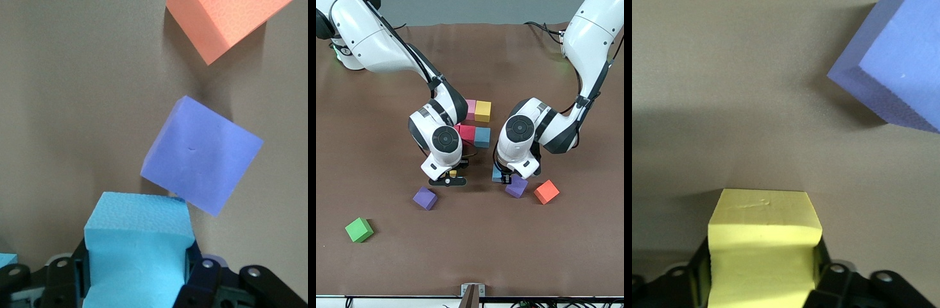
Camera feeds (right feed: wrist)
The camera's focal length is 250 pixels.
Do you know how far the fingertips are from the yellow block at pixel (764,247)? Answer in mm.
31 mm.

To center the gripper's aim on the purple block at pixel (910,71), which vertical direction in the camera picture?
Up.

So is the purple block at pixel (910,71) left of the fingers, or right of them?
Right.

